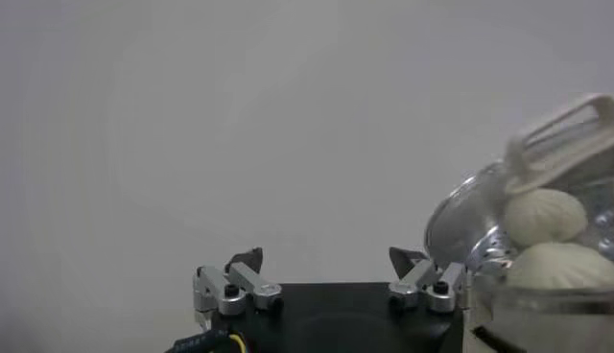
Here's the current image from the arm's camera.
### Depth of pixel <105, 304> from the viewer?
0.617 metres

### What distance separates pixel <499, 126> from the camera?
0.585 metres

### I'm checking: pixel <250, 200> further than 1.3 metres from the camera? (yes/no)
no

